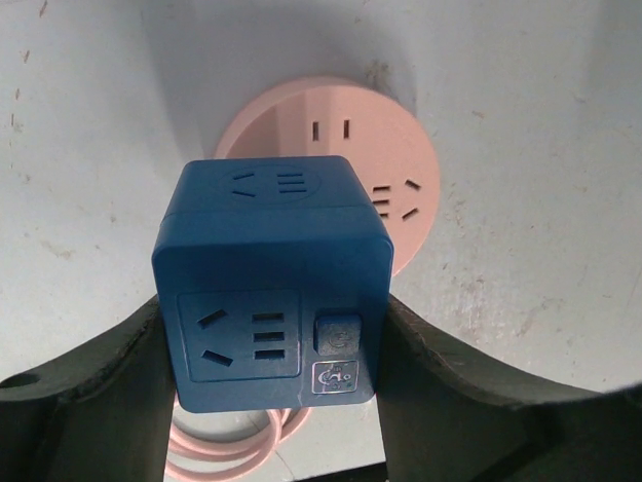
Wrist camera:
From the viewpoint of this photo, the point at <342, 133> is 18 centimetres away.
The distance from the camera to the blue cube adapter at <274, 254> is 10 centimetres.
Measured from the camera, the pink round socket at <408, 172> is 19 centimetres away.
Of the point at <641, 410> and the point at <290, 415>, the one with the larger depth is the point at <290, 415>.
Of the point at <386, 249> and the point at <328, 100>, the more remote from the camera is the point at <328, 100>.
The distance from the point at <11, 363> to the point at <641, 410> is 27 centimetres.
